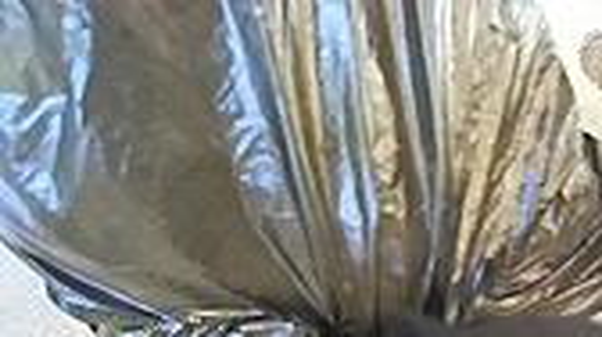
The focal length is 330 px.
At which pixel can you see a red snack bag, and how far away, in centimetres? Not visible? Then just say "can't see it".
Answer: can't see it
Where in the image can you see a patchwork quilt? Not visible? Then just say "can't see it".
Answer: can't see it
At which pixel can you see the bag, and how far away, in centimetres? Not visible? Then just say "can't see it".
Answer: 270,152, 13 cm
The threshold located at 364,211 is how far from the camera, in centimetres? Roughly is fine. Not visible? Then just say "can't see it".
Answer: can't see it
